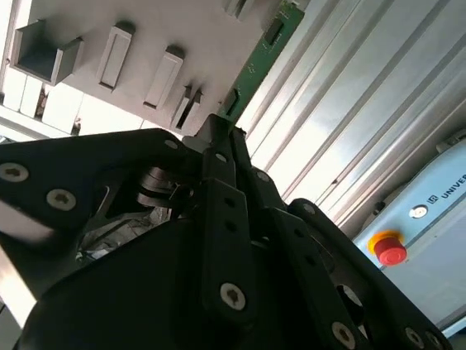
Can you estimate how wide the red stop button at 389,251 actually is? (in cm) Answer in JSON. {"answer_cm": 2.7}
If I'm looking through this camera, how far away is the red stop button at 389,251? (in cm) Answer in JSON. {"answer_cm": 33.1}
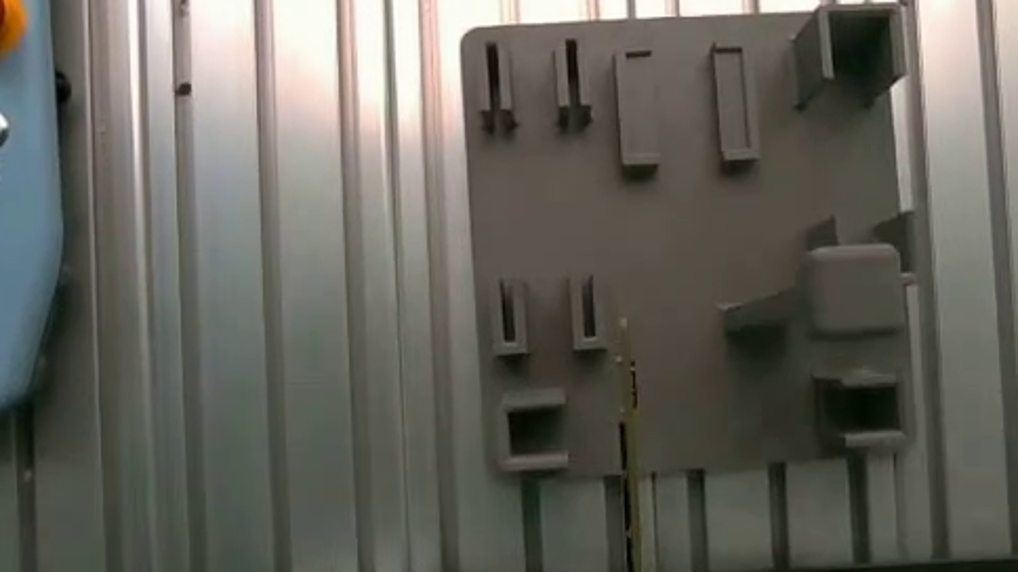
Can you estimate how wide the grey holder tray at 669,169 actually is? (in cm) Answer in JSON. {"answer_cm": 19.9}
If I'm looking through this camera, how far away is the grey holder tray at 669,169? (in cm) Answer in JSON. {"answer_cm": 39.9}
